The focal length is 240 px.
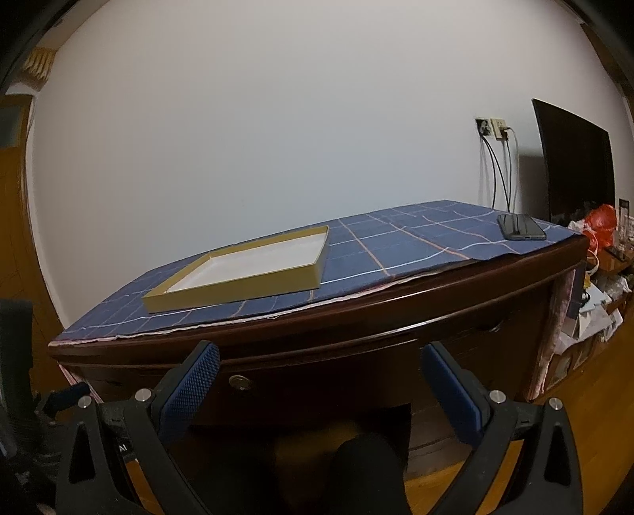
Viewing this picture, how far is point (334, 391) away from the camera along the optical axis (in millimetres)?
274

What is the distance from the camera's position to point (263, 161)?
73.0 centimetres

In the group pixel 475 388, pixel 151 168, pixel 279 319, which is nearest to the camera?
pixel 475 388

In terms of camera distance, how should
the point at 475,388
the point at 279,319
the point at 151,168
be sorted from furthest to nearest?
the point at 151,168, the point at 279,319, the point at 475,388

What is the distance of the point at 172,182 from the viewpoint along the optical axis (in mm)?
727

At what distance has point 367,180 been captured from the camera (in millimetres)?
767

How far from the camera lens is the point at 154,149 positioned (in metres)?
0.675

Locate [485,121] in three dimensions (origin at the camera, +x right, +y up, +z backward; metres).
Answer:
(0.672, 0.611, -0.685)

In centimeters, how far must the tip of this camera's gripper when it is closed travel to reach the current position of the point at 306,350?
13.9

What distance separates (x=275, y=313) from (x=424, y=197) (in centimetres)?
74.8

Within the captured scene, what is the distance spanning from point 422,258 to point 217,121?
784 mm

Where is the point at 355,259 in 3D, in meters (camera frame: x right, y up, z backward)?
(0.053, 0.019, -0.368)

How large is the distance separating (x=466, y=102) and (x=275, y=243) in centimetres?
91.4

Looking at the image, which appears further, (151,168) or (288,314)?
(151,168)

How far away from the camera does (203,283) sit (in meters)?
0.419

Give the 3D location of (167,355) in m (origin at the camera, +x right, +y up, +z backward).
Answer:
(-0.197, -0.108, -0.260)

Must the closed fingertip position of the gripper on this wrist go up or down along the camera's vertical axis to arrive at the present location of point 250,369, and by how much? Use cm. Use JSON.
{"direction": "down", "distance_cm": 7.7}

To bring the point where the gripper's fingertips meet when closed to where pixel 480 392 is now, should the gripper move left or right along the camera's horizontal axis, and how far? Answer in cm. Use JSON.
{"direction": "right", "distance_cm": 5.4}

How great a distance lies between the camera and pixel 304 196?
0.777m

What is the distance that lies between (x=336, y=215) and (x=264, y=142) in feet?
1.144

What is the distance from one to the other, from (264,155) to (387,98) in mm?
473

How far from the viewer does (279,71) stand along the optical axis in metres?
0.618

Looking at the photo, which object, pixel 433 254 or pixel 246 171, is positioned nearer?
pixel 433 254

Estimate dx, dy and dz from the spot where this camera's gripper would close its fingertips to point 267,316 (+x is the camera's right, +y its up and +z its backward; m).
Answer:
(-0.058, -0.012, -0.127)

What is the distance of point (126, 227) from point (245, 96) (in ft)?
2.272

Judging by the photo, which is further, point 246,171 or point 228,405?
point 246,171

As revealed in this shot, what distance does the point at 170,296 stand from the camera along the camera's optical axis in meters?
0.325
